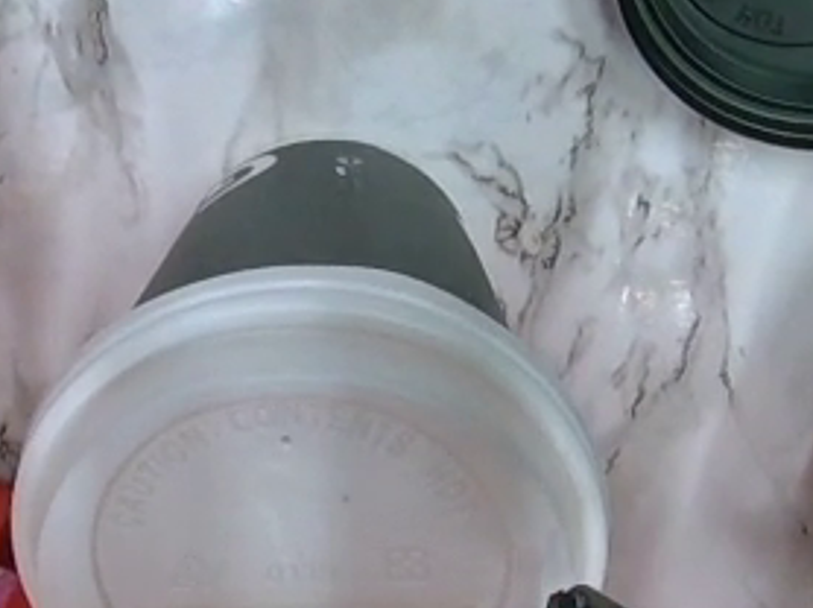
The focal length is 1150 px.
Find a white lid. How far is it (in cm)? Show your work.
Position in the image: (308, 498)
Opposite edges: (16, 532), (603, 532)
Span in the image = 603 − 16 = 587 px
True span ≈ 8.5 cm
Distance from the camera = focal length × true span / span in the image = 1150 × 8.5 / 587 = 16.7 cm
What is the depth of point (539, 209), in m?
0.252
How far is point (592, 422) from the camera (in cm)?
28.3
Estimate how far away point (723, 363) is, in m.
0.270
